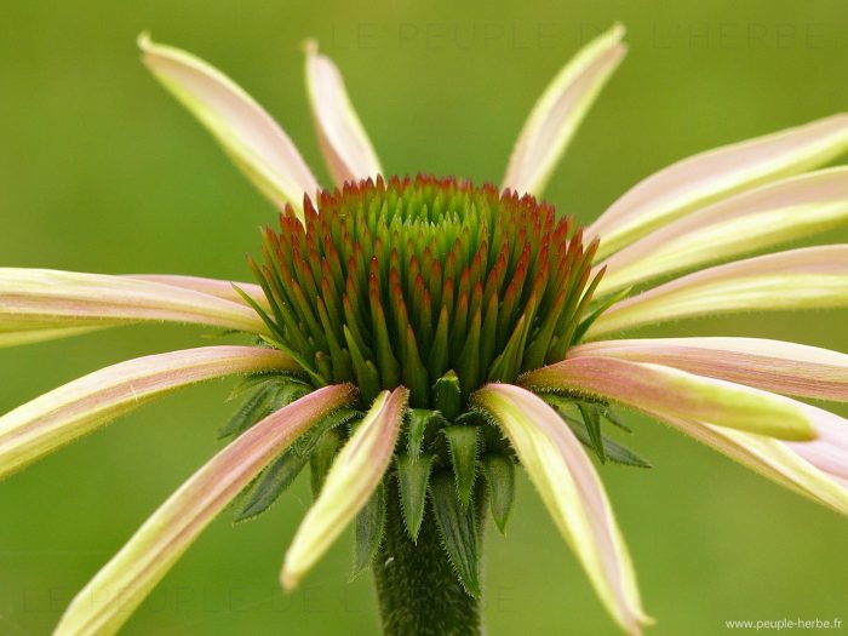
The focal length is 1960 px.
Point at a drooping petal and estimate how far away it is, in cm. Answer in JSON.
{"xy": [675, 395], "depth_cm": 15.7}
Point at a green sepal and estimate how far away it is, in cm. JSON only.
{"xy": [457, 532], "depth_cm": 17.0}
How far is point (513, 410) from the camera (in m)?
0.17
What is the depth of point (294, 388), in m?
0.18
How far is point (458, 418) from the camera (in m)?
0.18
